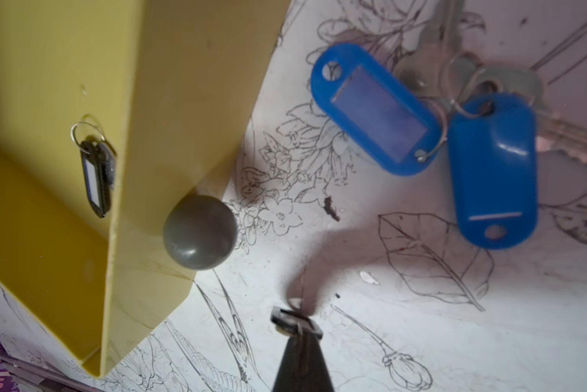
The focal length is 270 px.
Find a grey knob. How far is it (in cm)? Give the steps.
Pixel: (199, 225)
Endpoints: (172, 210), (228, 255)
Size in pixels = sqrt((228 - 172)**2 + (255 - 210)**2) = 72 px
Real size ~ 2.7 cm
Depth = focal length * real size / size in pixels = 270 * 2.7 / 72 = 10.1 cm
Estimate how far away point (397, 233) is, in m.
0.11
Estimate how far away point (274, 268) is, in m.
0.14
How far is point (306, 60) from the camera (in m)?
0.10
